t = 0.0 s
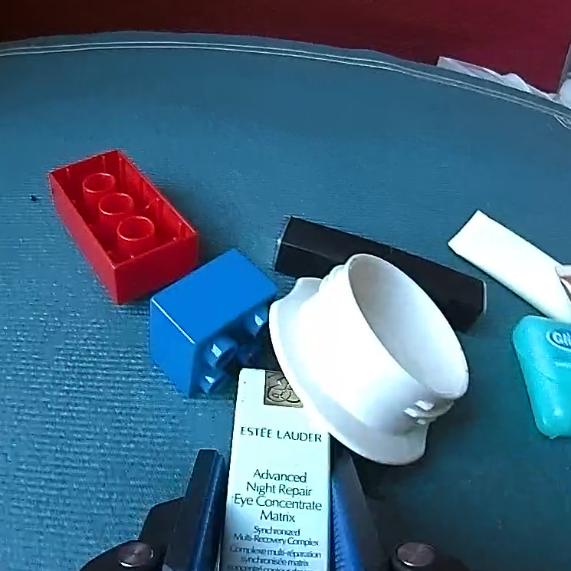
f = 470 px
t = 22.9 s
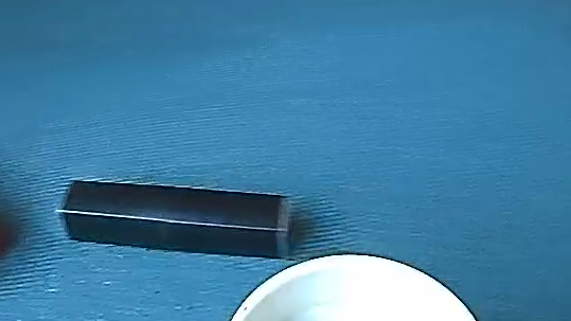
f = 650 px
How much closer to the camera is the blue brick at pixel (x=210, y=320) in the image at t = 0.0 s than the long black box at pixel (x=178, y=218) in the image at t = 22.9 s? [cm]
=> 9.4
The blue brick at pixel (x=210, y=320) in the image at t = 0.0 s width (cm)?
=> 2.8
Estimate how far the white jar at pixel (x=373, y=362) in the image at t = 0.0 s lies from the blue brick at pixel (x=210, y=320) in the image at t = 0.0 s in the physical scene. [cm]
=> 4.3
